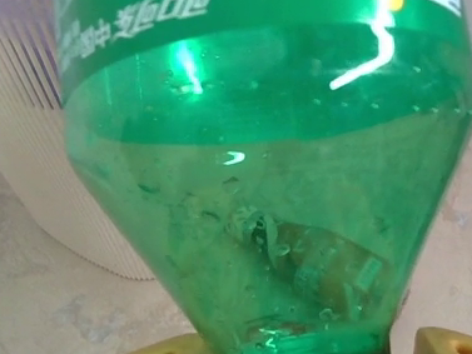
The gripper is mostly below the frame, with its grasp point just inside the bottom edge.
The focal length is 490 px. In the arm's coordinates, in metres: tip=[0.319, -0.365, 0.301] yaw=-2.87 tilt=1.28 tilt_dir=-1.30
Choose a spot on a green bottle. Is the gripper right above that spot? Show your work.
Green bottle: pixel (266, 60)
Where the gripper would land: (310, 351)
Gap right in the image ≈ -0.005 m
Gap up in the image ≈ 0.001 m
Image right, in the arm's axes = (cos(yaw), sin(yaw)) = (cos(-2.87), sin(-2.87)) = (-0.963, -0.268)
Image up, in the arm's axes = (-sin(yaw), cos(yaw)) = (0.268, -0.963)
Move = gap right × image right + gap up × image up = -0.005 × (-0.963, -0.268) + 0.001 × (0.268, -0.963) = (0.005, 0.000) m
Goal = tip + move = (0.319, -0.365) + (0.005, 0.000) = (0.324, -0.365) m
Distance to move = √(0.005² + 0.000²) = 0.005 m
Lined up (within 0.02 m)? 0.005 < 0.02, so yes
